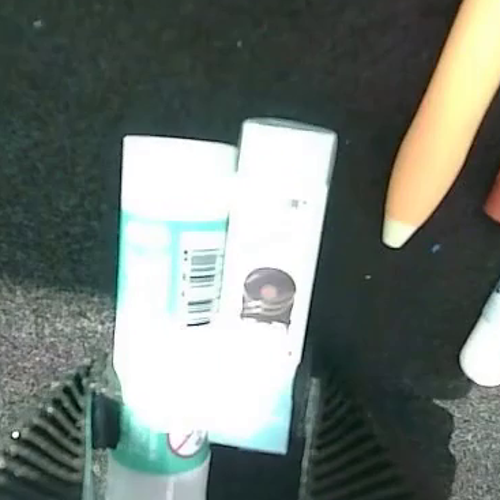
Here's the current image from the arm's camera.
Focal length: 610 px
Question: Does the width of the white box exceed 3 cm? Answer yes or no.
Answer: No.

Question: What is the direct line distance between the glue stick at (168, 314) and the orange pencil at (461, 96)? In centimetres, please. No need to be exact.
Answer: 6

Question: From this vantage point, how far off is the orange pencil? In centimetres, please. No need to be exact.
Answer: 10

Question: depth from camera for the glue stick
In centimetres, please. No need to be exact.
Answer: 11

Question: Need the white box's length. In centimetres, please. No need to be exact.
Answer: 6

